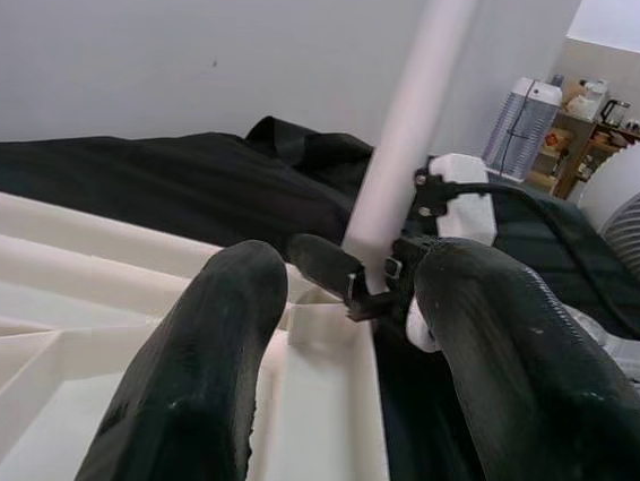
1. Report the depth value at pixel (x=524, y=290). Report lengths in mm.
Maybe 70 mm.
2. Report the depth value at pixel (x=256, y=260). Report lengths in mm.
Maybe 89 mm.
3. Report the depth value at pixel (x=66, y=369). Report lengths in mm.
Maybe 202 mm.
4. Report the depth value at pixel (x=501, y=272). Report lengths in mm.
Maybe 74 mm.
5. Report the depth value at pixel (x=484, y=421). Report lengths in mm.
Maybe 68 mm.
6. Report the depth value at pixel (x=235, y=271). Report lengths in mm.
Maybe 81 mm.
